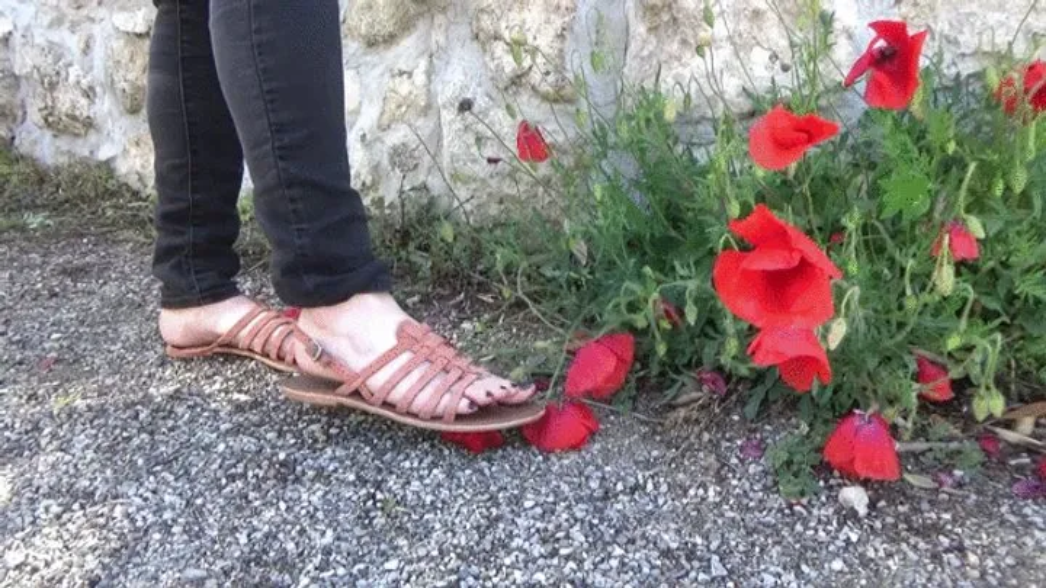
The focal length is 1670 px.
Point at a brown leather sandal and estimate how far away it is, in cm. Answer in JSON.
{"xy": [400, 411], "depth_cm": 150.3}
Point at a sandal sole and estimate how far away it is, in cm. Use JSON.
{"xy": [459, 423], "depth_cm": 148.2}
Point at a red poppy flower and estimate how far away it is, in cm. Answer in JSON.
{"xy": [775, 275], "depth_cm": 130.6}
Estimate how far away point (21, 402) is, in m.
1.694
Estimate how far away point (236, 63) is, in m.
1.428
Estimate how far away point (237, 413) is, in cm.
163.1
